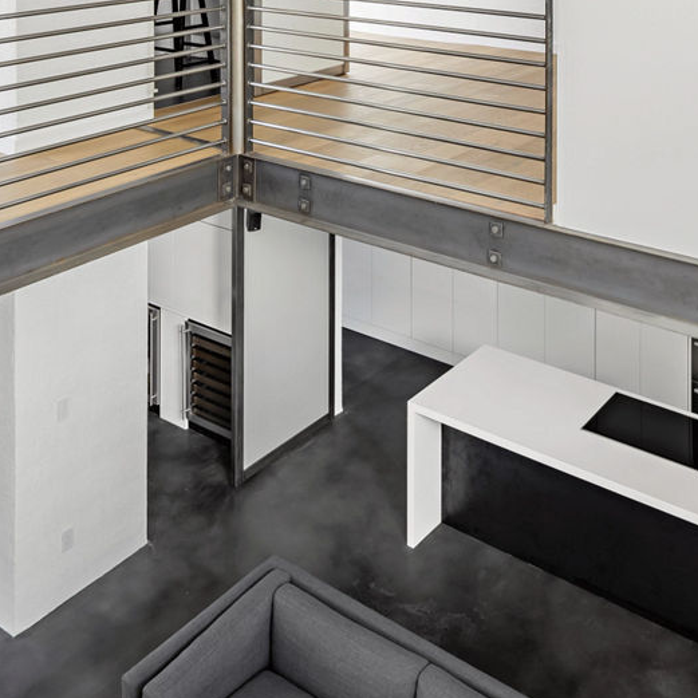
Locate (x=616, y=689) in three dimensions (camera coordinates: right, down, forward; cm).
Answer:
(130, 165, 545)

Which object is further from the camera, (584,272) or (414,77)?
(414,77)

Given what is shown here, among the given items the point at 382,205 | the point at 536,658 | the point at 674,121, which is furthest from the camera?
the point at 536,658

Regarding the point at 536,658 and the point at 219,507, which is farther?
the point at 219,507

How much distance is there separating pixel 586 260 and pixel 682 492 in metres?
1.62

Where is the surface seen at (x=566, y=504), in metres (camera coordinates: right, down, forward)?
(1.17, 0.83, 5.94)

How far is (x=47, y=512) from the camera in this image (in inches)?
232

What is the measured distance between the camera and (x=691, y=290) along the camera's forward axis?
12.9 ft

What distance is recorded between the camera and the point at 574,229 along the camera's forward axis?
420cm

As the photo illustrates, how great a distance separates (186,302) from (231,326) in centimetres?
50

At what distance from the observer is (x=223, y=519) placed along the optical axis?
6887mm

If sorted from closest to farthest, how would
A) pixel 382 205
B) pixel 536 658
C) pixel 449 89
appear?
pixel 382 205
pixel 536 658
pixel 449 89

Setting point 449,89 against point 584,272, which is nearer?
point 584,272

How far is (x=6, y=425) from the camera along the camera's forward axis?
18.4ft

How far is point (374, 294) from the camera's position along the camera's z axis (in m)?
9.02

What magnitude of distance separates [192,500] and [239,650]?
86.5 inches

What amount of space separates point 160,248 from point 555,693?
3875 mm

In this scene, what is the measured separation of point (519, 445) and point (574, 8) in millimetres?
2471

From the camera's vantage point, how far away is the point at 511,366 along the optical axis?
21.2ft

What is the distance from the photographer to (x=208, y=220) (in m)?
7.06

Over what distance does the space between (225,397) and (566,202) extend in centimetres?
372

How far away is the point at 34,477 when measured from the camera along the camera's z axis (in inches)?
226

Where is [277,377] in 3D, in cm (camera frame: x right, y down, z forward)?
(-48, 18, 730)
